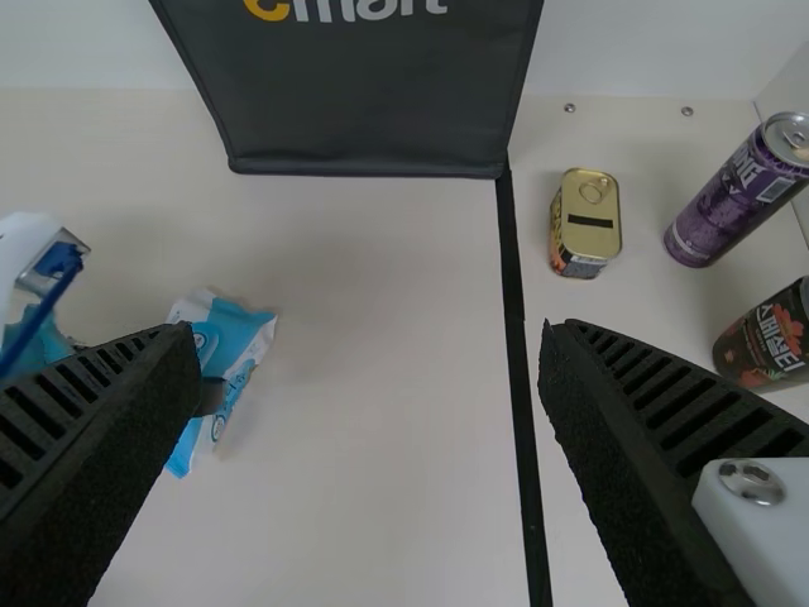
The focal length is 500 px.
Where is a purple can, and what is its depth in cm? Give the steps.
Location: (765, 173)
Edges: (722, 168), (769, 215)
Apparent size = √((769 − 722)² + (215 − 168)²) = 66 px
Real size ≈ 5.4 cm
Depth = focal length × real size ÷ apparent size = 500 × 5.4 ÷ 66 = 40.9 cm
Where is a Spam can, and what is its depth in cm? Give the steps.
Location: (585, 211)
Edges: (585, 170), (585, 278)
Apparent size = 278 − 170 = 108 px
Real size ≈ 10.9 cm
Depth = focal length × real size ÷ apparent size = 500 × 10.9 ÷ 108 = 50.5 cm
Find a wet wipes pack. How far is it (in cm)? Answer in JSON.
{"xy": [234, 335], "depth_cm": 41.1}
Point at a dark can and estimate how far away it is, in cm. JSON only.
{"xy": [762, 348], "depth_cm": 38.9}
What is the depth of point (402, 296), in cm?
47.8
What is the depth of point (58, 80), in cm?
57.7
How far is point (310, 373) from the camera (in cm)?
44.4
